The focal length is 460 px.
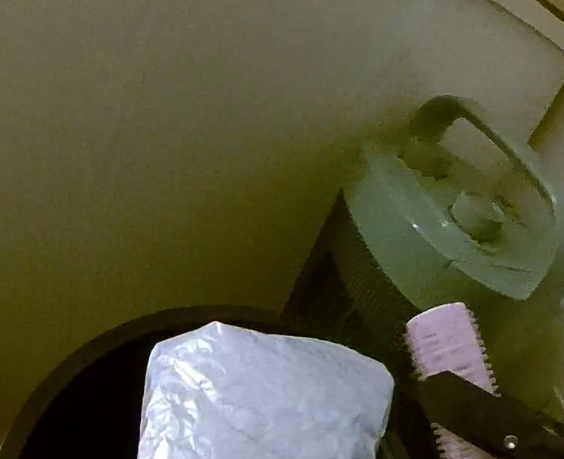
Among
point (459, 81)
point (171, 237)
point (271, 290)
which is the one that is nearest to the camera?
point (459, 81)

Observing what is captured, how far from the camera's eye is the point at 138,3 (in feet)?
1.041

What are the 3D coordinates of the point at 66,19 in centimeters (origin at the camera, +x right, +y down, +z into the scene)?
(-16.2, -17.2, 31.0)

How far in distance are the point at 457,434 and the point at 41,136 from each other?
0.385 meters

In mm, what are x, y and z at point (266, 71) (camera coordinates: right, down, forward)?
(-12, -134, 375)

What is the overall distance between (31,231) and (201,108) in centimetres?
21.0

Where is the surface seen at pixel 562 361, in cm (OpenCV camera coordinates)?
(30.1, 12.5, 41.6)

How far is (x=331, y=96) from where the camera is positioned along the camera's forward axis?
0.399m

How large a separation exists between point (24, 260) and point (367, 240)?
350 mm

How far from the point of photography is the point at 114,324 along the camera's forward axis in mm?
523

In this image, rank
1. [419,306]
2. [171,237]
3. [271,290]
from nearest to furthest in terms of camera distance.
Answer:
1. [419,306]
2. [171,237]
3. [271,290]

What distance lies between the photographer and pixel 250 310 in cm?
29.1

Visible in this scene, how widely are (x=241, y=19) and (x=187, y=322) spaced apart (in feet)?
0.779

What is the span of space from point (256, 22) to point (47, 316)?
39.7 cm

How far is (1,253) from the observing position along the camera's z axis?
429 millimetres

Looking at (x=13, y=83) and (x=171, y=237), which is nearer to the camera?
(x=13, y=83)

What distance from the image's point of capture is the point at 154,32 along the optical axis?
0.335 m

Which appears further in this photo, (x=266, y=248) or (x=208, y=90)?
(x=266, y=248)

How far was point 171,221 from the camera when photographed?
0.451m

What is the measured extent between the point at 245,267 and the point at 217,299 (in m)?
0.057

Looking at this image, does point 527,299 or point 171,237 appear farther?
point 171,237

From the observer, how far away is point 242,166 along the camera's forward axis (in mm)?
428

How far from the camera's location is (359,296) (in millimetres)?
352
